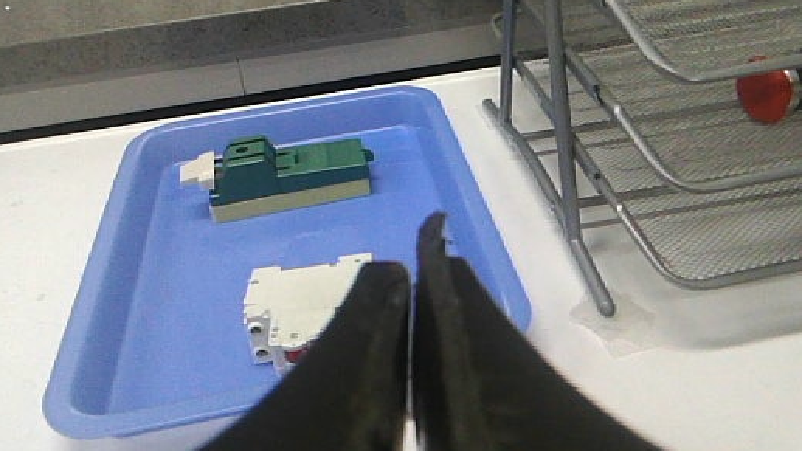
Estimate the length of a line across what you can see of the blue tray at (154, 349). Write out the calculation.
Physical size ≈ 26.7 cm
Edges: (73, 308), (475, 187)
Size in pixels = sqrt((475 - 73)^2 + (308 - 187)^2) = 420 px
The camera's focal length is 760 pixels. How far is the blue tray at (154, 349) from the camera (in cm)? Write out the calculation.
Depth = focal length * physical size / size in pixels = 760 * 26.7 / 420 = 48.3 cm
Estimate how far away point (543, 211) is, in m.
0.55
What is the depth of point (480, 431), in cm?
7.0
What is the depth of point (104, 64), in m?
0.70
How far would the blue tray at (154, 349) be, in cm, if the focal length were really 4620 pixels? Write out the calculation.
Depth = focal length * physical size / size in pixels = 4620 * 26.7 / 420 = 293.7 cm
